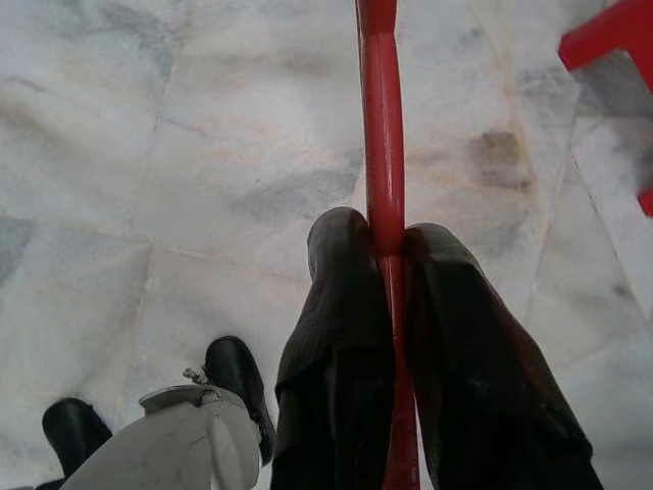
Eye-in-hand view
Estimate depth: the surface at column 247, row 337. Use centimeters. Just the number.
63.0
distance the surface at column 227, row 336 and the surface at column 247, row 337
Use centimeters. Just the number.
3.1
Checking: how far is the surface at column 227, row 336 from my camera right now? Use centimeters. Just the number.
62.3
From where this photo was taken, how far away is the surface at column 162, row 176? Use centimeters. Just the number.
62.7
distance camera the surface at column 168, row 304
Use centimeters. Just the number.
62.2
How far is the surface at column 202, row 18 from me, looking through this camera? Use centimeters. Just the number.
63.4
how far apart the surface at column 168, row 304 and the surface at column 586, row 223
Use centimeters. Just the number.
68.7
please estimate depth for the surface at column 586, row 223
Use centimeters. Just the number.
68.9
